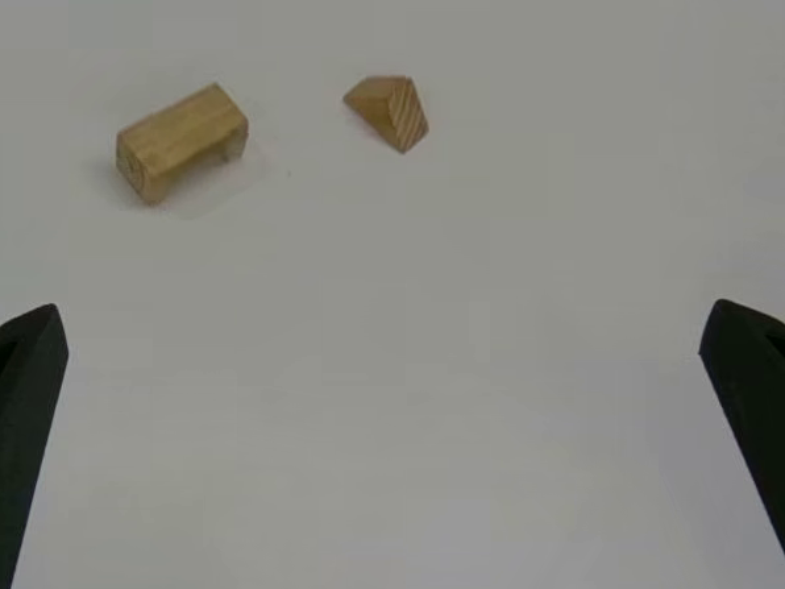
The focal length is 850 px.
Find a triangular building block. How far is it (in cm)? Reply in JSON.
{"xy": [389, 110], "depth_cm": 46.4}
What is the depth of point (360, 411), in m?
0.416
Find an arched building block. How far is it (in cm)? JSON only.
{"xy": [181, 140], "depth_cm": 40.8}
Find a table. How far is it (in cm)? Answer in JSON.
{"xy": [323, 432], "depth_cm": 40.8}
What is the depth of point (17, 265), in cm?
39.9
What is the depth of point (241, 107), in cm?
45.9
